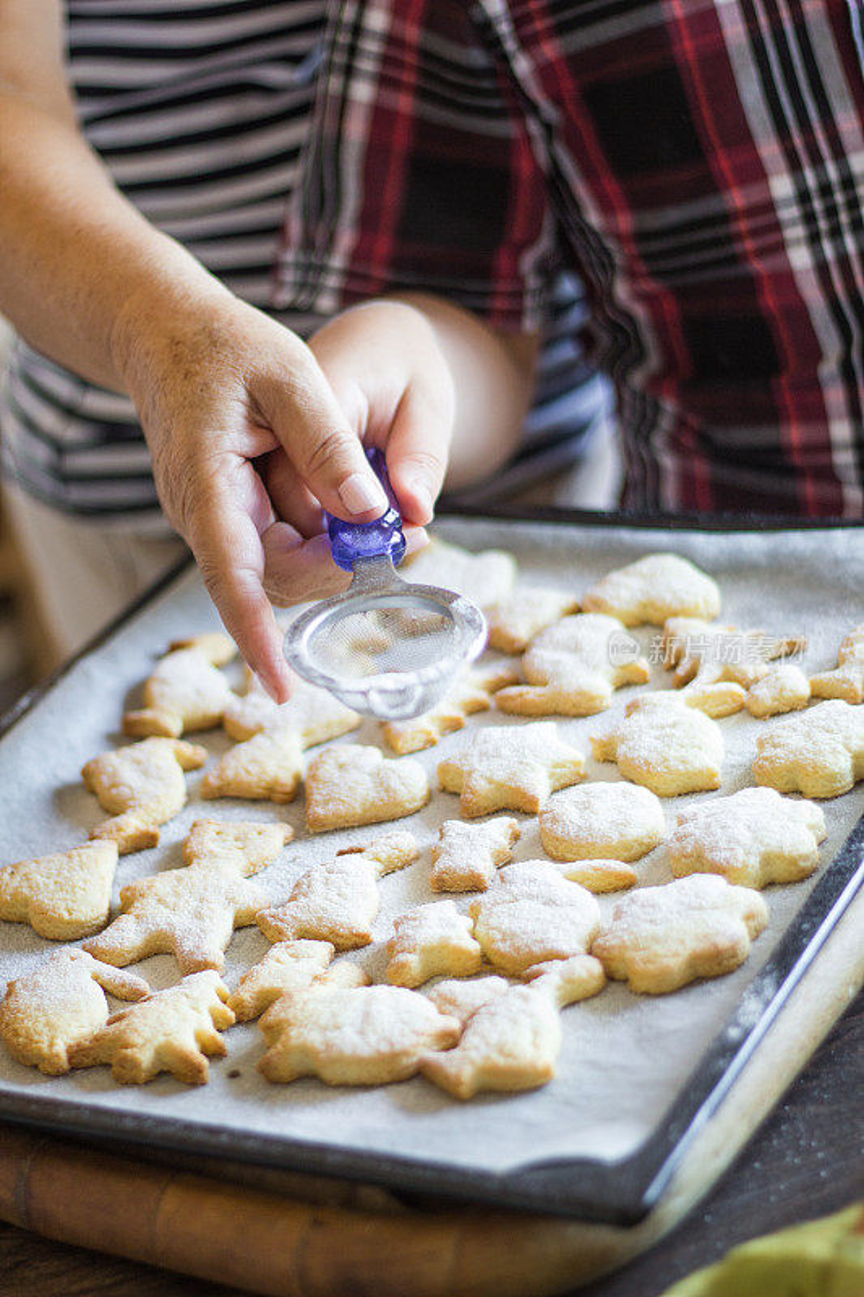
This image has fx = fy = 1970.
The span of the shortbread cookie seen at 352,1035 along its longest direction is 6.3 cm.
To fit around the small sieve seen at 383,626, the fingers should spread 7.2 cm.
